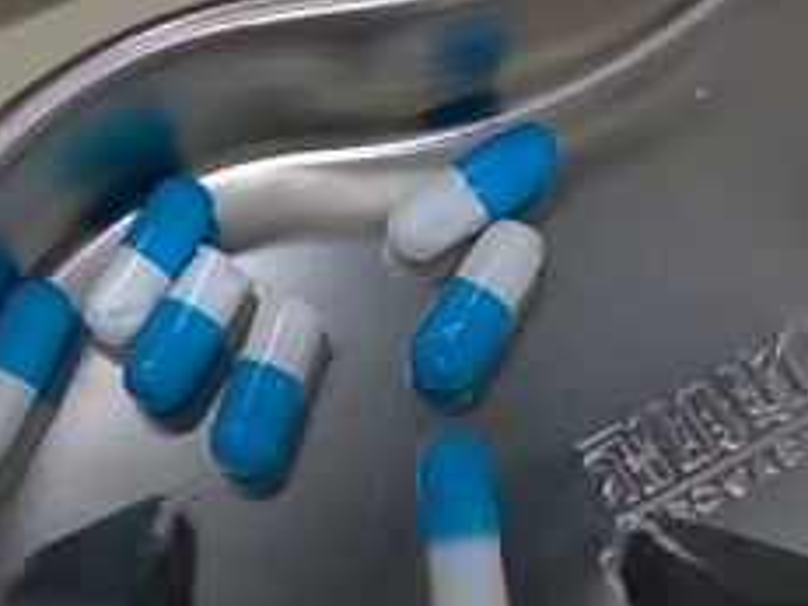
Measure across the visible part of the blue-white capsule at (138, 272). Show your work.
Actual span ≈ 1.9 cm
Endpoints: (96, 333), (201, 184)
Span in the image = √((201 - 96)² + (333 - 184)²) = 182 px
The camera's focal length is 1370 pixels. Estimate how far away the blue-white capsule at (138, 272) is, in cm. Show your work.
Distance from the camera = focal length × actual span / span in the image = 1370 × 1.9 / 182 = 14.3 cm
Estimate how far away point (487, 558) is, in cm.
14.1
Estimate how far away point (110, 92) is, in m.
0.13
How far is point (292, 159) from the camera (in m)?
0.15
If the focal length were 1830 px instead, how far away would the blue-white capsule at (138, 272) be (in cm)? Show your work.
Distance from the camera = focal length × actual span / span in the image = 1830 × 1.9 / 182 = 19.1 cm
